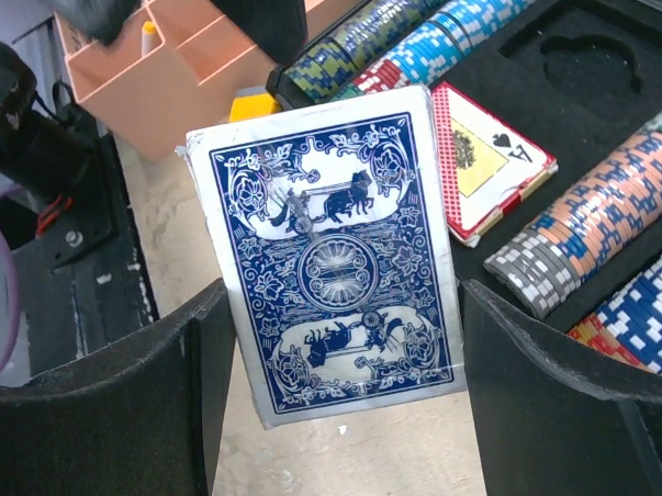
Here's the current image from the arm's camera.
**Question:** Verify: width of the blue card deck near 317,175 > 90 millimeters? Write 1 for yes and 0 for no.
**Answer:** 0

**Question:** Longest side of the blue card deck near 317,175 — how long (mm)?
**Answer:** Around 87 millimeters

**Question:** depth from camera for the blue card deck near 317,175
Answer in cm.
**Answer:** Around 12.6 centimeters

